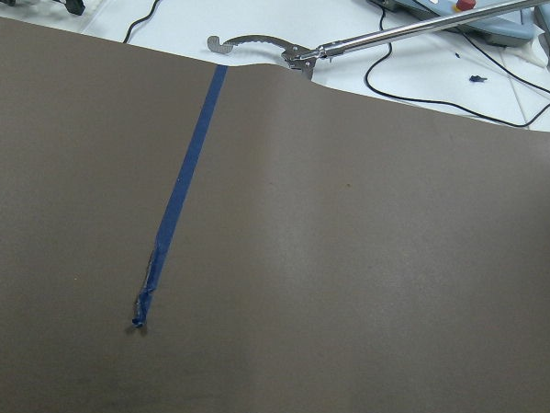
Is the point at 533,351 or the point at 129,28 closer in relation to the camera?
the point at 533,351

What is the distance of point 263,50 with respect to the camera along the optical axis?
0.607 metres

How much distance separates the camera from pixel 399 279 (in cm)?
28.5

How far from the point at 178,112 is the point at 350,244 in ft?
0.570

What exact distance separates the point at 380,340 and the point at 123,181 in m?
0.199

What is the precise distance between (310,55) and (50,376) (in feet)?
1.591

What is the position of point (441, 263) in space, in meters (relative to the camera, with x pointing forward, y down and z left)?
(0.298, 0.040, -0.116)

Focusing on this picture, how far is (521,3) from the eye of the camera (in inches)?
26.87

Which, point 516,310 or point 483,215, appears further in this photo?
point 483,215

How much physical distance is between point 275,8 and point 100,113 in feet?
1.475

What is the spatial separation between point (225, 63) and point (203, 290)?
40.3 centimetres

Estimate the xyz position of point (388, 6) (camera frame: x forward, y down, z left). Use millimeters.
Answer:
(731, -342, -195)

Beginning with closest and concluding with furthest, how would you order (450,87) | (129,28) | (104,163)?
1. (104,163)
2. (129,28)
3. (450,87)

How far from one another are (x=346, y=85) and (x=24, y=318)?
49.0cm

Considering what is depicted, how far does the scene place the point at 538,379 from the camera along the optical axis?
25.3 cm

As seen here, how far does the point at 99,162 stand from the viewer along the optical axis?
0.999 feet

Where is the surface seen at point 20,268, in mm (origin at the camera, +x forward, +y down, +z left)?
(248, 36, 147)

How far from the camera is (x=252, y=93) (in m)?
0.378

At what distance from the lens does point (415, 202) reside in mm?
330

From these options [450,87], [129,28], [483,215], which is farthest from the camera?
[450,87]

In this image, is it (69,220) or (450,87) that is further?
(450,87)

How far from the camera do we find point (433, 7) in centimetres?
69.3

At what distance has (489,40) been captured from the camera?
2.342 feet
